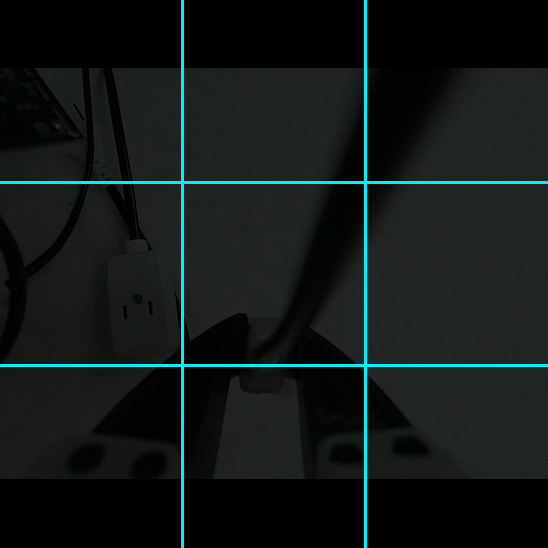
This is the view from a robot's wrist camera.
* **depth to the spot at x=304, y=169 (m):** 0.245
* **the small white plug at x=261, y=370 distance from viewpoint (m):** 0.120
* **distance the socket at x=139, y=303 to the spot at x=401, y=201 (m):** 0.169
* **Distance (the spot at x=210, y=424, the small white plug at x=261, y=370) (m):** 0.029
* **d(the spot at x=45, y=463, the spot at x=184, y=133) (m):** 0.207
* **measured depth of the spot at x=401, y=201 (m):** 0.248
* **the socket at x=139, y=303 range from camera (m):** 0.188
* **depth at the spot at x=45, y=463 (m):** 0.070
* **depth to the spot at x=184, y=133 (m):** 0.240
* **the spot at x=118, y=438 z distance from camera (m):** 0.077
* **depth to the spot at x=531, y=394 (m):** 0.226
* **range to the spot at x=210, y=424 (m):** 0.094
